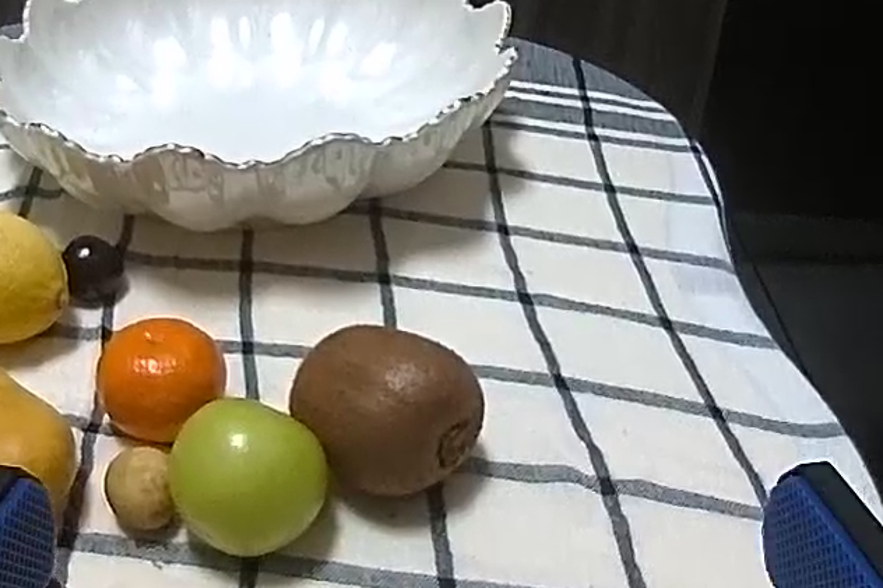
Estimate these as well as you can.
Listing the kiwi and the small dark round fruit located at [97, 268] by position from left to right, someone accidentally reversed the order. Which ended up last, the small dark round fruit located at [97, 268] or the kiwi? The small dark round fruit
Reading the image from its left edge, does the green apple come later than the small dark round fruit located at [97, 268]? Yes
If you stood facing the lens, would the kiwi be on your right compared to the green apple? No
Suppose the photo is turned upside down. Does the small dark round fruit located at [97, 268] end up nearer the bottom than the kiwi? Yes
